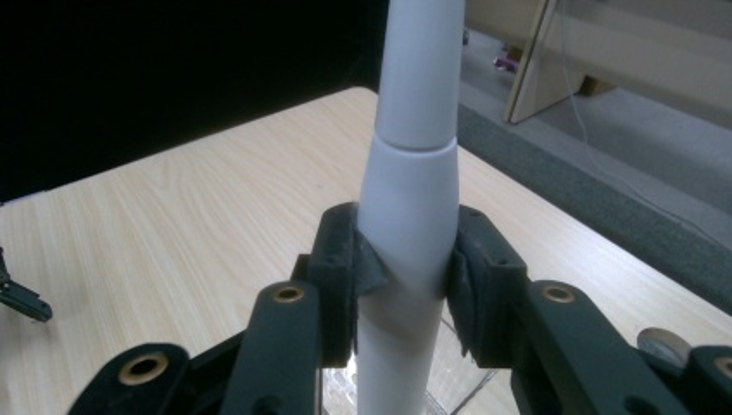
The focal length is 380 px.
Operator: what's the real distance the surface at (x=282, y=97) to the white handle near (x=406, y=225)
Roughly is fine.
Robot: ~782 millimetres.
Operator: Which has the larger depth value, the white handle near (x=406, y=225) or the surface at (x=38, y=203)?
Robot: The surface at (x=38, y=203).
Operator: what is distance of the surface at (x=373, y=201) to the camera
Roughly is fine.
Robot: ~86 millimetres.
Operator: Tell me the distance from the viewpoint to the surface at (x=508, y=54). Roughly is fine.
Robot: ~2167 millimetres.
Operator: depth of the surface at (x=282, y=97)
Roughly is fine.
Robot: ~805 millimetres.
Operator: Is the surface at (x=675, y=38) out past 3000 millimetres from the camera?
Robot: No.
